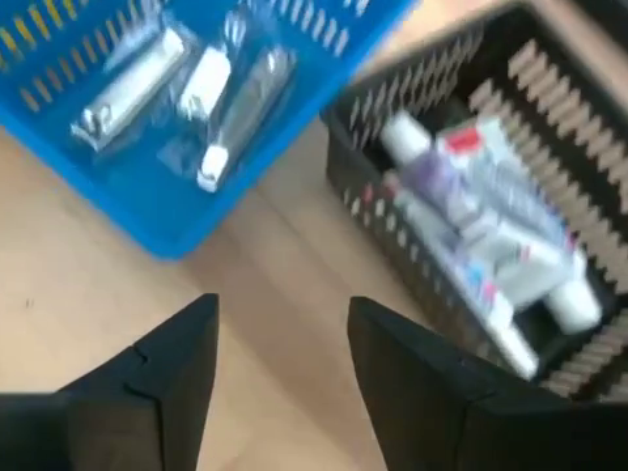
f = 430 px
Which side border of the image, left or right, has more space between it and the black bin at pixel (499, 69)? Left.
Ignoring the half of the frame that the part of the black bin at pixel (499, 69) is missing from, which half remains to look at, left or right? Right.
